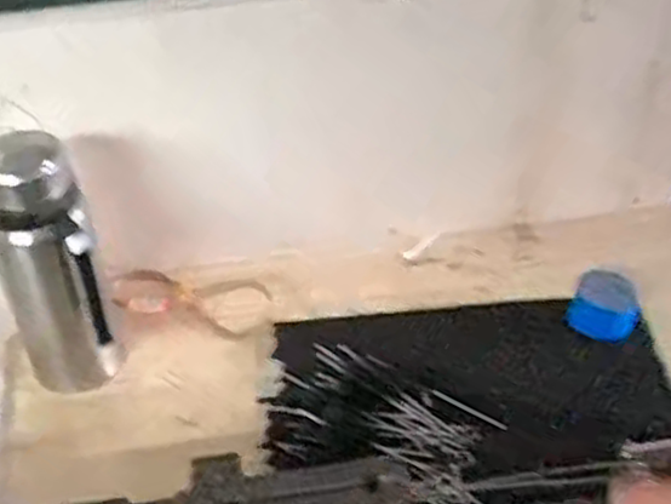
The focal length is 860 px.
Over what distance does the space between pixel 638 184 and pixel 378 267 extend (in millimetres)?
256

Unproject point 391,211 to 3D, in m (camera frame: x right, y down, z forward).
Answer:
(0.053, -0.039, 0.833)

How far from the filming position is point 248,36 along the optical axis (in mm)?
707

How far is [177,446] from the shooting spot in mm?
658

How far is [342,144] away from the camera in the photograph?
78.6 cm

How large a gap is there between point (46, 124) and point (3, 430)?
0.835 ft

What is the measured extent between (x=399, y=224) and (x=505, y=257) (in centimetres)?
10.4

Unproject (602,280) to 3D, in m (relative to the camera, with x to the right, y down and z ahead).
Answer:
(0.220, 0.024, 0.732)

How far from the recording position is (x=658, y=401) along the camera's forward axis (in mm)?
673

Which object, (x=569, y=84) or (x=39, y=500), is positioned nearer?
(x=39, y=500)

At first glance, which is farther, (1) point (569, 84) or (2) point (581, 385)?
(1) point (569, 84)

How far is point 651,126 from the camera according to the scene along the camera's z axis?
2.623 ft

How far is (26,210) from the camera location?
606 mm

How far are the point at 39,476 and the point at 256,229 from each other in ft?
1.00

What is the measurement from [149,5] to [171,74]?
0.212ft

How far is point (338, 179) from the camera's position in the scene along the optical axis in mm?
812

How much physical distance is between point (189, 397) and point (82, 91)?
271mm

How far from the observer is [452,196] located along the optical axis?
83.4 cm

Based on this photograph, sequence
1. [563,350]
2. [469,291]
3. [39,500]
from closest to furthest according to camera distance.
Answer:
1. [39,500]
2. [563,350]
3. [469,291]

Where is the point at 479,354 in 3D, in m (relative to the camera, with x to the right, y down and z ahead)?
(0.115, 0.083, 0.703)

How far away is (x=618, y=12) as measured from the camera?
28.39 inches

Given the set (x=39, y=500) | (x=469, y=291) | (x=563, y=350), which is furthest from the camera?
(x=469, y=291)

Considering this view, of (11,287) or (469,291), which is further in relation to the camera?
(469,291)
